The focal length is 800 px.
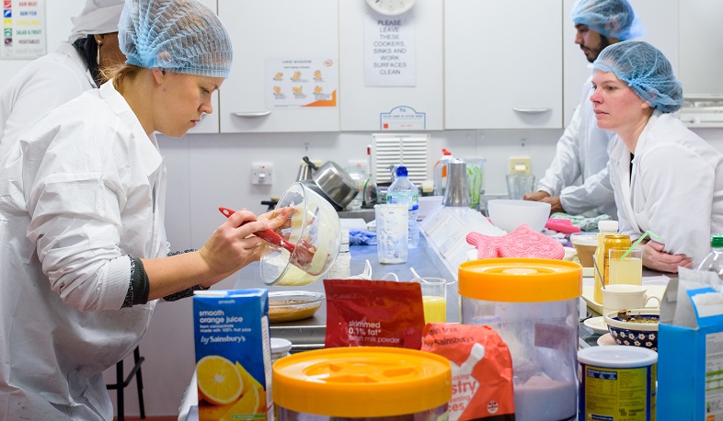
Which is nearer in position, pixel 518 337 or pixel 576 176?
pixel 518 337

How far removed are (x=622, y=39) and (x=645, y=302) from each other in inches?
94.6

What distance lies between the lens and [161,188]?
1.83m

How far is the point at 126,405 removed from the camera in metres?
4.34

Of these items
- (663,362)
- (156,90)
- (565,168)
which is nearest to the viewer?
(663,362)

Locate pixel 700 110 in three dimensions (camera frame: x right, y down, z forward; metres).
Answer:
(1.80, -0.53, 4.22)

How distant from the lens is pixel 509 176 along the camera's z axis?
429cm

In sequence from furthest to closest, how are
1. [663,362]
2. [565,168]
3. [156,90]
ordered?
[565,168] > [156,90] > [663,362]

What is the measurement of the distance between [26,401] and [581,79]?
3.32 metres

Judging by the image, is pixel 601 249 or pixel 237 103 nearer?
pixel 601 249

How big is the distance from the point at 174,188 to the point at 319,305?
2.70m

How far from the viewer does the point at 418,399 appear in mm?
902

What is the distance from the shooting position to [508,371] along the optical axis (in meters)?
1.06

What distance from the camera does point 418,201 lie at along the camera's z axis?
3573 mm

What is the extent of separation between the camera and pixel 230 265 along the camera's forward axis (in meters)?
1.59

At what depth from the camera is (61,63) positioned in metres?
2.62

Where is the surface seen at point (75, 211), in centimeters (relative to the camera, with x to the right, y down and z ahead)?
(-51, 0, 145)

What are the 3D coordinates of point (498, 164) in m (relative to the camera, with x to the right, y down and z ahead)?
(0.77, -0.26, 4.48)

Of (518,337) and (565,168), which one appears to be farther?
(565,168)

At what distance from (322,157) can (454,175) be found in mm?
1031

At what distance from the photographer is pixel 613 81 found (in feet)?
9.20

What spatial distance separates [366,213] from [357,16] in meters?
1.16

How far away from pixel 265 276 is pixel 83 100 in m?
0.52
